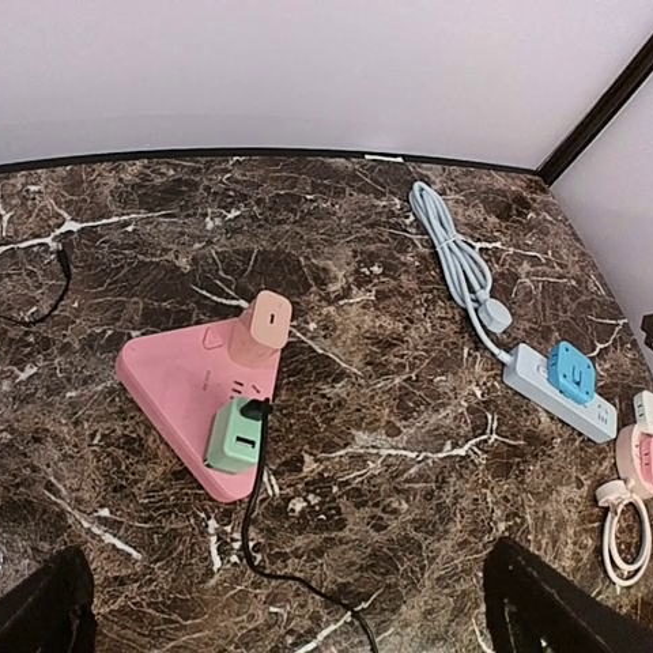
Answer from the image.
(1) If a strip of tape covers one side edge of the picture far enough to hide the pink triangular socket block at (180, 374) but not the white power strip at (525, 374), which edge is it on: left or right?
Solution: Left
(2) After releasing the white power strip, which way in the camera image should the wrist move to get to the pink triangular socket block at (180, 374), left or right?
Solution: Left
